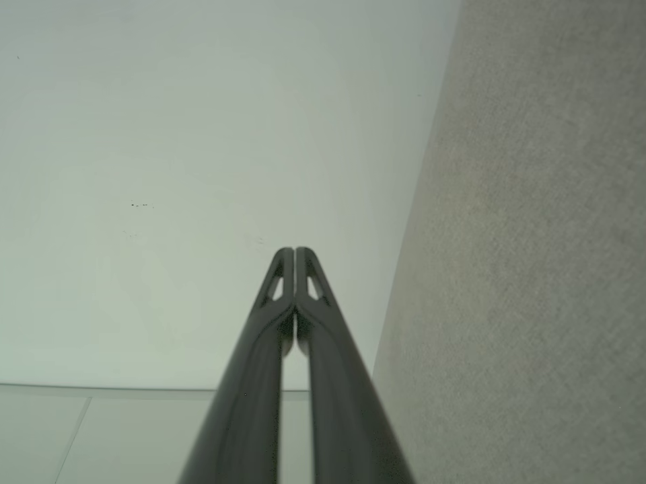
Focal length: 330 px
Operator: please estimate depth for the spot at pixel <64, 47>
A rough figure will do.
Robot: 48 cm
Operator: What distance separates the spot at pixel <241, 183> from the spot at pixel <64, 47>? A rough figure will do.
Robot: 36 cm
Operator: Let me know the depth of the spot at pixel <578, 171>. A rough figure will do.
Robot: 17 cm
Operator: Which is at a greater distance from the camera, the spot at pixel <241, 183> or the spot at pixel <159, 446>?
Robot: the spot at pixel <159, 446>
